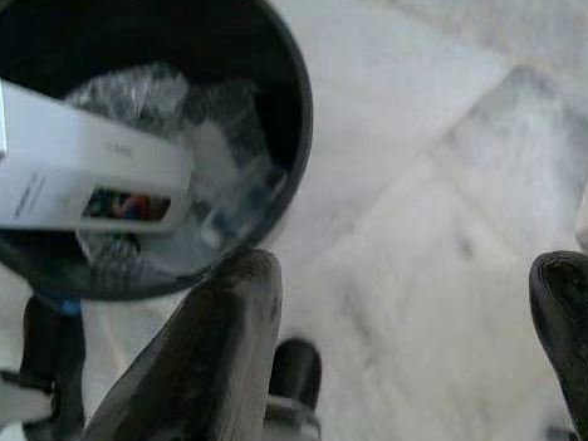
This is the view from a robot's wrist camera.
The white box near (67, 175) has a depth from the camera of 445 mm.
Measured in 3D, the distance from the surface at (362, 254) to the white box near (67, 175) is 361 mm.
The distance from the surface at (439, 162) to the surface at (152, 241) is 385 mm.
Of the surface at (505, 184) and the surface at (50, 130), the one nearer the lens is the surface at (50, 130).
The depth of the surface at (152, 241) is 645 mm.
In camera coordinates, the surface at (542, 141) has a depth of 667 mm.
